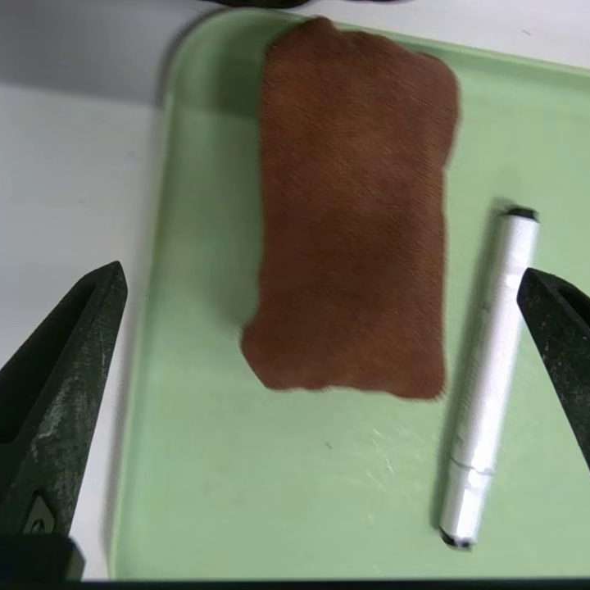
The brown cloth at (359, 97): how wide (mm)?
68 mm
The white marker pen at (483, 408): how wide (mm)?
18 mm
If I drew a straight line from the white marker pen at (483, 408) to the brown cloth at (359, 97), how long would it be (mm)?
144 mm
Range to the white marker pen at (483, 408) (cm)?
23.4 cm
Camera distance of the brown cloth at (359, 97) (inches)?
7.1 in
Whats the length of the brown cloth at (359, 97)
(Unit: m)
0.128 m
